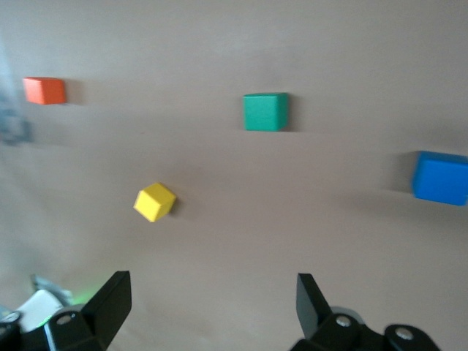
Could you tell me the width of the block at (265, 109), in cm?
Around 6.3 cm, I'd say.
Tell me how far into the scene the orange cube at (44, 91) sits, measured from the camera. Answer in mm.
The orange cube at (44, 91) sits about 574 mm away.
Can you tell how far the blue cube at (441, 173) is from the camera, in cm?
Looks like 31.8 cm.
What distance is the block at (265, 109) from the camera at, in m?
Close to 0.378 m.
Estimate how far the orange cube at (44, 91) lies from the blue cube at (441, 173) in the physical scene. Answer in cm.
About 69.6 cm, straight-line.
